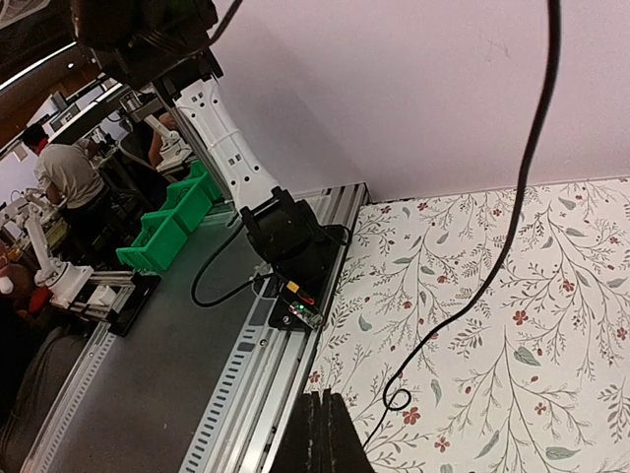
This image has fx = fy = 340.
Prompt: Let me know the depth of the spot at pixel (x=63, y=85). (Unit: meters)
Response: 3.139 meters from the camera.

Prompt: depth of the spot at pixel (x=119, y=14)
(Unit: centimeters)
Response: Looks like 11.5 centimeters.

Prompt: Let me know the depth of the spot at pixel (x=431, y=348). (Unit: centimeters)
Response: Close to 34.9 centimeters.

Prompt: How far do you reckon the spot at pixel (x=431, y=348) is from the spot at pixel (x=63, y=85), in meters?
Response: Roughly 4.808 meters.

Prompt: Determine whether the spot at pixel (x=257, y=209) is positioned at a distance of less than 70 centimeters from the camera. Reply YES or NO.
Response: YES

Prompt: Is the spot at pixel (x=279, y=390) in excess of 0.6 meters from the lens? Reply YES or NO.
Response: NO

